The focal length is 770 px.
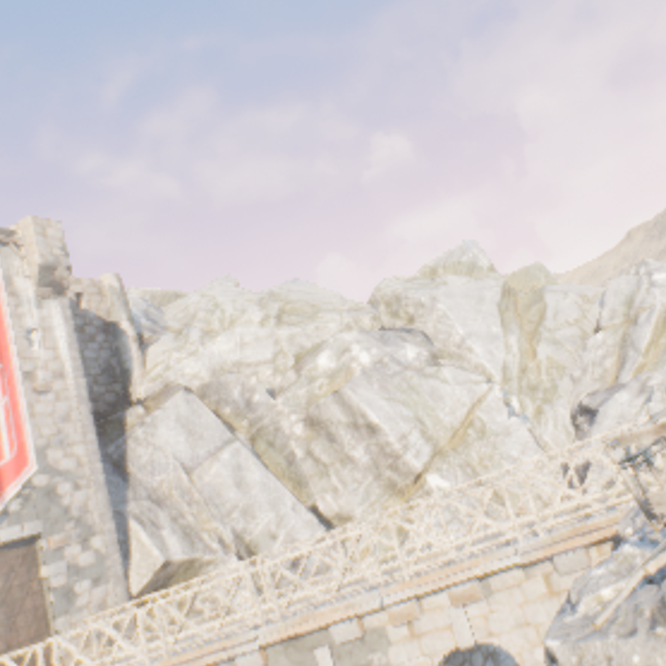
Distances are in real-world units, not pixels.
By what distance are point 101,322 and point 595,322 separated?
23860mm

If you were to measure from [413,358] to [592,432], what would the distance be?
9.05m

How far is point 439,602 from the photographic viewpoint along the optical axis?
1628 cm

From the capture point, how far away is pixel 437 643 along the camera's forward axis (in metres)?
16.3

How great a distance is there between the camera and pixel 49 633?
25268 millimetres

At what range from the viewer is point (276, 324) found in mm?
39559

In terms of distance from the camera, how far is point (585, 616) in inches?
322

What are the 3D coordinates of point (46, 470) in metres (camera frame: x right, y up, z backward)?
(-8.91, -4.03, -26.67)

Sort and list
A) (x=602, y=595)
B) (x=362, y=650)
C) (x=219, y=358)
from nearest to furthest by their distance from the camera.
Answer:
1. (x=602, y=595)
2. (x=362, y=650)
3. (x=219, y=358)

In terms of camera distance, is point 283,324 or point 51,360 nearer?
point 51,360

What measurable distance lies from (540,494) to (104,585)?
55.2 ft

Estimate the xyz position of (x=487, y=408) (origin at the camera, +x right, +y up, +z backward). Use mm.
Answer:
(7074, -3115, -34955)

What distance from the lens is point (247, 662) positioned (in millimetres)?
17984

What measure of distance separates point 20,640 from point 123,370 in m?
13.2

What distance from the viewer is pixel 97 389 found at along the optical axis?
3412 cm

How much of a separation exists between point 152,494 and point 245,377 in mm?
7785

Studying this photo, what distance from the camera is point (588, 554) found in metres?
14.9

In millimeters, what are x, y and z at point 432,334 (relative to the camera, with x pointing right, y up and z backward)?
(5133, 196, -38688)

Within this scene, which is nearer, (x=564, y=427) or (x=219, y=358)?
(x=564, y=427)

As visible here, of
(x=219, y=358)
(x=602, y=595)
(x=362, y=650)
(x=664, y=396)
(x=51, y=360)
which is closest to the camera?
(x=602, y=595)

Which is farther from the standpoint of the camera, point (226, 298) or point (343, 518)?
point (226, 298)

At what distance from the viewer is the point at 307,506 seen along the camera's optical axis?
34160mm

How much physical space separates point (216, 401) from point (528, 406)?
14041mm
